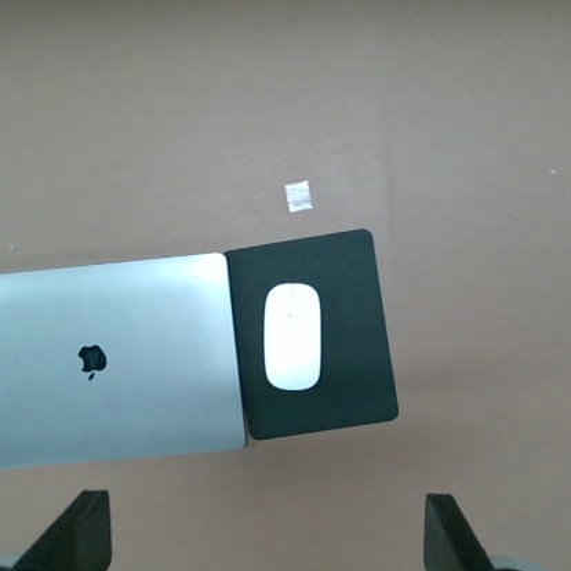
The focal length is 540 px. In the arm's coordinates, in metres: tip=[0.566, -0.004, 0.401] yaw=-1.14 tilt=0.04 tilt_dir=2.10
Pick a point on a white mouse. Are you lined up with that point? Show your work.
White mouse: at (293, 331)
Where the gripper would land: (310, 327)
Offset right in the picture ≈ -0.017 m
Offset up in the picture ≈ -0.004 m
Picture right, in the arm's axes = (cos(yaw), sin(yaw)) = (cos(-1.14), sin(-1.14)) = (0.418, -0.909)
Picture up, in the arm's axes = (-sin(yaw), cos(yaw)) = (0.909, 0.418)
Move = offset right · picture right + offset up · picture up = -0.017 · (0.418, -0.909) + (-0.004) · (0.909, 0.418) = (-0.011, 0.014) m
Target = tip + move = (0.566, -0.004) + (-0.011, 0.014) = (0.555, 0.010) m
Distance to move = √((-0.011)² + 0.014²) = 0.018 m
Lined up (within 0.02 m)? 0.018 < 0.02, so yes
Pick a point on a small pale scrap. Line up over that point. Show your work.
Small pale scrap: at (299, 200)
Where the gripper would land: (310, 327)
Offset right in the picture ≈ -0.007 m
Offset up in the picture ≈ 0.132 m
Picture right, in the arm's axes = (cos(yaw), sin(yaw)) = (cos(-1.14), sin(-1.14)) = (0.418, -0.909)
Picture up, in the arm's axes = (-sin(yaw), cos(yaw)) = (0.909, 0.418)
Move = offset right · picture right + offset up · picture up = -0.007 · (0.418, -0.909) + 0.132 · (0.909, 0.418) = (0.117, 0.062) m
Target = tip + move = (0.566, -0.004) + (0.117, 0.062) = (0.683, 0.058) m
Distance to move = √(0.117² + 0.062²) = 0.132 m
Lined up to begin with (within 0.02 m)? 0.132 ≥ 0.02, so no
